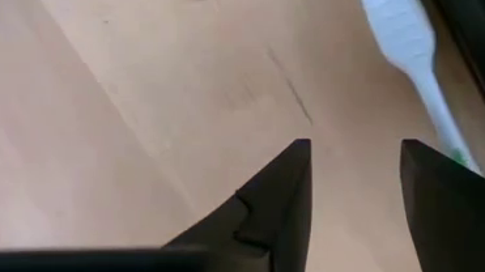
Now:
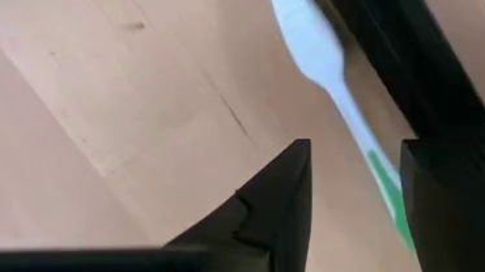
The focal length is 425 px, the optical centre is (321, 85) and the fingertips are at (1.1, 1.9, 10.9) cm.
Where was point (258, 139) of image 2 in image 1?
[321, 127]
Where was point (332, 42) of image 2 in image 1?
[424, 24]
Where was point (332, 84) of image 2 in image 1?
[418, 70]
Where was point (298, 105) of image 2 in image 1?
[374, 91]
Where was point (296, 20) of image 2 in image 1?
out of view
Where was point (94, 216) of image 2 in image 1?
[142, 199]
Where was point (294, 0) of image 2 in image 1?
out of view
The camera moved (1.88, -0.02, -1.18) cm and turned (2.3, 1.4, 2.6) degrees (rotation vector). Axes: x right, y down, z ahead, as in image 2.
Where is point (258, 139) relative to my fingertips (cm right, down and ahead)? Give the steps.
Match in image 1: (321, 127)
Lens distortion: small
Corrected for the turn = (321, 127) rotated by (-2.3, -1.4, -2.6) degrees = (313, 145)
Parallax in x = 313 - 258 = 55 px
Pixels from centre = 313 - 321 = -8 px
Depth = (focal length * move right - pixels from centre * move ahead) / parallax = (425 * 1.88 - (-8) * (-1.18)) / 55 = (799 - 9.44) / 55 = 789.56 / 55 = 14.4 cm
Right of the camera = (x - centre x) * depth / focal length = (258 - 321) * 14.4 / 425 = -2.1 cm
Down from the camera = (y - centre y) * depth / focal length = (139 - 85) * 14.4 / 425 = 1.8 cm
From the fingertips = (right, down, depth) - fingertips = (-2.1, 1.8, 14.4) - (1.1, 1.9, 10.9) = (-3.2, -0.1, 3.5) cm
Would the fingertips close on that exact spot? no
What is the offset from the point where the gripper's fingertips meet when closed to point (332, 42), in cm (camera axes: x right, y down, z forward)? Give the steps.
Match in image 1: (424, 24)
Lens distortion: small
Corrected for the turn = (424, 24) rotated by (-2.3, -1.4, -2.6) degrees = (410, 37)
Parallax in x = 410 - 332 = 78 px
Pixels from centre = 410 - 321 = 89 px
Depth = (focal length * move right - pixels from centre * move ahead) / parallax = (425 * 1.88 - 89 * (-1.18)) / 78 = (799 - (-105.02)) / 78 = 904.02 / 78 = 11.6 cm
Right of the camera = (x - centre x) * depth / focal length = (332 - 321) * 11.6 / 425 = 0.3 cm
Down from the camera = (y - centre y) * depth / focal length = (42 - 85) * 11.6 / 425 = -1.2 cm
From the fingertips = (right, down, depth) - fingertips = (0.3, -1.2, 11.6) - (1.1, 1.9, 10.9) = (-0.8, -3.1, 0.7) cm
Would the fingertips close on that exact spot? no
